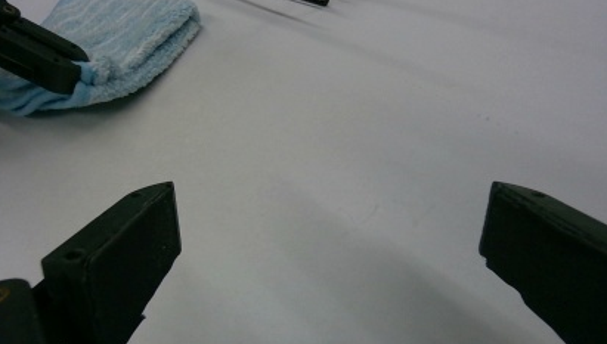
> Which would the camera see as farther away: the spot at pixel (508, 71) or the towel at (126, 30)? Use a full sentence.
Of the spot at pixel (508, 71) and the towel at (126, 30), the more remote from the camera is the towel at (126, 30).
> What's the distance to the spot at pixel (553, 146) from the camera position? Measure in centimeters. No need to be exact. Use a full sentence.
The spot at pixel (553, 146) has a depth from the camera of 16 cm.
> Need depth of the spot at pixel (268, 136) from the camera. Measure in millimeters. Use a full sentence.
Along the camera's viewing axis, the spot at pixel (268, 136) is 190 mm out.
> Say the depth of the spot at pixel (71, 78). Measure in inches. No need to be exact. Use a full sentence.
The distance from the camera to the spot at pixel (71, 78) is 8 in.
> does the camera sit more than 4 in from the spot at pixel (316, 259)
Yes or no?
Yes.
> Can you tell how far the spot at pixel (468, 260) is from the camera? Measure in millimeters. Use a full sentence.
The distance between the lens and the spot at pixel (468, 260) is 133 mm.
